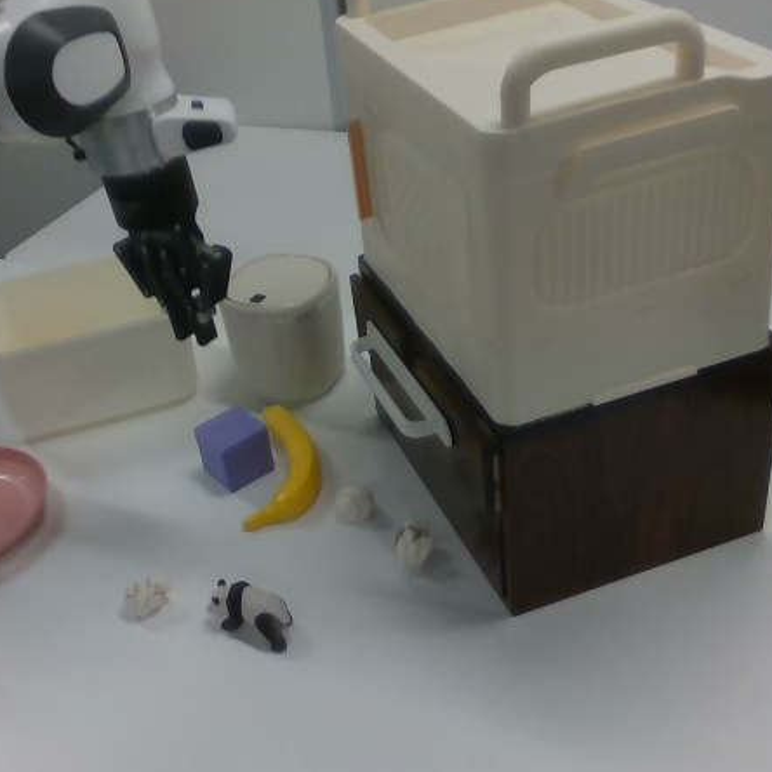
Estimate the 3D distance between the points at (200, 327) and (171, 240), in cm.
9.0
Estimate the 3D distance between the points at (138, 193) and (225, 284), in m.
0.112
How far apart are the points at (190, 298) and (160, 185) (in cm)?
11.1
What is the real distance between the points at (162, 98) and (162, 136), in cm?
3.1
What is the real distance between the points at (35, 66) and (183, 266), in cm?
23.7
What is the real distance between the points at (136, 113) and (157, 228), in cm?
10.0
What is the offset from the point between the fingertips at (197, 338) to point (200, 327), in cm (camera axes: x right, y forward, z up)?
0.6, -2.6, 0.9
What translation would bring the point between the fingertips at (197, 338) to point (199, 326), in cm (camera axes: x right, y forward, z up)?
0.5, -2.8, 1.0
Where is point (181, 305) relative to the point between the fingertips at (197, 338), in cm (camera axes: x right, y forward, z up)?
-1.4, -0.6, 3.1
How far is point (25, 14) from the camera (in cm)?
74.8
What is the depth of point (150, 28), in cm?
83.4
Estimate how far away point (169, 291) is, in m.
0.976
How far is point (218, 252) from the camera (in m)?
0.905
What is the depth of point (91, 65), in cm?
76.9
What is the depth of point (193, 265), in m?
0.932
